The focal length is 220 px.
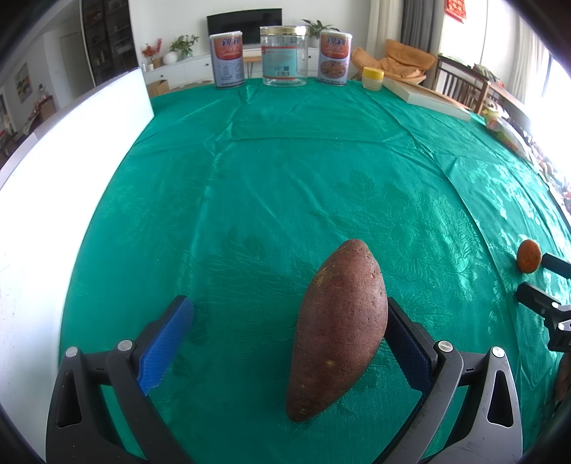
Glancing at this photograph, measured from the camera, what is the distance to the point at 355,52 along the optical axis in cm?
138.3

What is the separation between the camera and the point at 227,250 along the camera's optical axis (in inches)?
5.31

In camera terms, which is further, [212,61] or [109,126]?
[212,61]

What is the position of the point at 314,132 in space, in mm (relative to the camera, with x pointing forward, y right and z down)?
(223, 35, -114)

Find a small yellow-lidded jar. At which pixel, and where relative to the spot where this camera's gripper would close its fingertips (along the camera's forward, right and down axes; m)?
(373, 77), offset (0.213, 0.190, -0.365)

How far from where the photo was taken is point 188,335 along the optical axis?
0.336 ft

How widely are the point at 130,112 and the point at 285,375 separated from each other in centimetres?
34.1

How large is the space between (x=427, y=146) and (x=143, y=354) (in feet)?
1.088

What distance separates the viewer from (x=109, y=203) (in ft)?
0.542

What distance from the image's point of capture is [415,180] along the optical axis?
7.02 inches

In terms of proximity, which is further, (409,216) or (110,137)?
(110,137)

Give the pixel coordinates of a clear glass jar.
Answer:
(284, 55)

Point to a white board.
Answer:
(71, 150)

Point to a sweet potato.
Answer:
(339,328)

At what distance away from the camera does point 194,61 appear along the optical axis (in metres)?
1.824

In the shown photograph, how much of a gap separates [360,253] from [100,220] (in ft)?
0.701

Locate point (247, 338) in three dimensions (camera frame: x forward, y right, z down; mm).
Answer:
(103, -18, 52)

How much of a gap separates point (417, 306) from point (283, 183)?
0.431 feet

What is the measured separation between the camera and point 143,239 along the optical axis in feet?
0.460

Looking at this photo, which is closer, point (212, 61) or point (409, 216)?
point (409, 216)

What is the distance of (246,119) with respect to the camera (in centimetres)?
24.7
